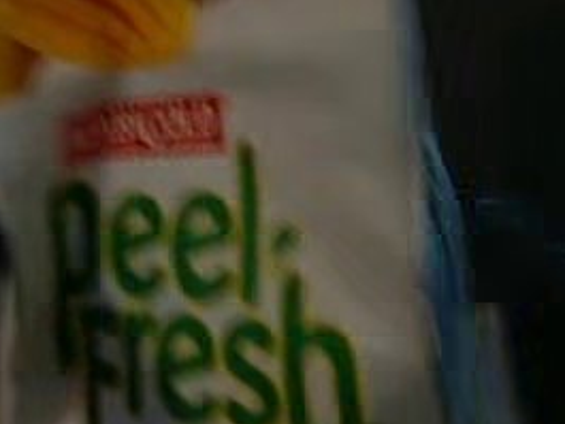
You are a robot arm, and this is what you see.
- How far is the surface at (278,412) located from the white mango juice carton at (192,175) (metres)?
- 0.029 metres.
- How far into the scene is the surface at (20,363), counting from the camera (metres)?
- 0.109 metres.
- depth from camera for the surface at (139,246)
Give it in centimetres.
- 10.1 centimetres.
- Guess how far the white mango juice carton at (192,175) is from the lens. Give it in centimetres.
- 9.7 centimetres.
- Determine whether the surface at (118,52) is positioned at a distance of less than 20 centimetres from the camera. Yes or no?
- Yes.
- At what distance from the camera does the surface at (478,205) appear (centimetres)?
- 9.3 centimetres.
